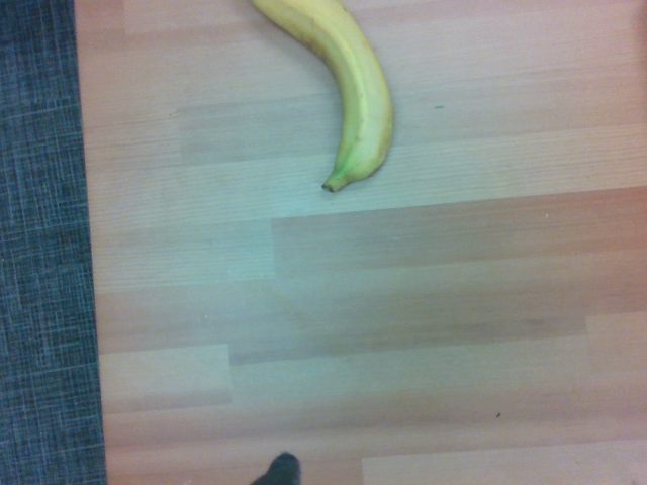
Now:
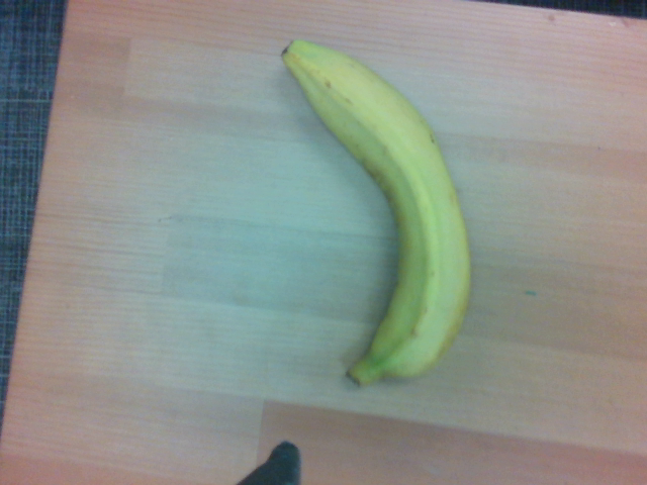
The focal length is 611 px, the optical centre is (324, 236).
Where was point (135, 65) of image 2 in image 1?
[130, 11]
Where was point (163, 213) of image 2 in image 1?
[172, 109]
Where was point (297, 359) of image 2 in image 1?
[287, 187]
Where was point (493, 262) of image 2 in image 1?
[408, 92]
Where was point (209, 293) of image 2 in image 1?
[217, 156]
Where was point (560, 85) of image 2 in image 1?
out of view
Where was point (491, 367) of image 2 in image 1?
[421, 163]
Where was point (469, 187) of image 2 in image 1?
[381, 44]
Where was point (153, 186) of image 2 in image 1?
[160, 92]
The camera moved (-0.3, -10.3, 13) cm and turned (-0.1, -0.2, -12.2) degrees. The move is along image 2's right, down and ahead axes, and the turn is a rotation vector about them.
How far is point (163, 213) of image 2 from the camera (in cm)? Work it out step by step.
Same point in image 1: (172, 109)
Lens distortion: small
Corrected for the turn = (172, 109) rotated by (0.1, 0.2, 12.2) degrees = (205, 79)
Shift in y = 79 - 213 = -134 px
Pixels from centre = 79 - 236 = -157 px
Depth = (focal length · move down - pixels from centre · move ahead) / shift = (611 · (-10.3) - (-157) · 13) / (-134) = (-6293.3 - (-2041)) / (-134) = -4252.3 / (-134) = 31.7 cm
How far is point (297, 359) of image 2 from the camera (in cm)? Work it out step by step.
Same point in image 1: (287, 187)
Lens distortion: small
Corrected for the turn = (287, 187) rotated by (0.1, 0.2, 12.2) degrees = (300, 179)
Shift in y = 179 - 359 = -180 px
Pixels from centre = 179 - 236 = -57 px
Depth = (focal length · move down - pixels from centre · move ahead) / shift = (611 · (-10.3) - (-57) · 13) / (-180) = (-6293.3 - (-741)) / (-180) = -5552.3 / (-180) = 30.8 cm
